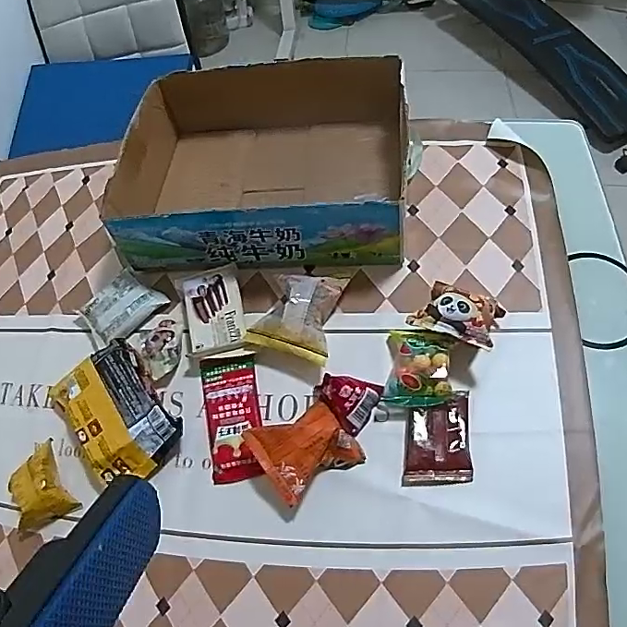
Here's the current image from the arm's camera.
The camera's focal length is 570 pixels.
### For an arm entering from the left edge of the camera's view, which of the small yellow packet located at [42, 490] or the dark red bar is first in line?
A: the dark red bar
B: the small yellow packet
B

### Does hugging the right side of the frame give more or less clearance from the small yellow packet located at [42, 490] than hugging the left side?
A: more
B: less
A

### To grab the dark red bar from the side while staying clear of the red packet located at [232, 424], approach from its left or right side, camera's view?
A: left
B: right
B

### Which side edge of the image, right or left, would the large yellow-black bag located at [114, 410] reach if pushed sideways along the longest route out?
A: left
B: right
B

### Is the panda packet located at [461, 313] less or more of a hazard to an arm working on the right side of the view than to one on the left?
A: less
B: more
B

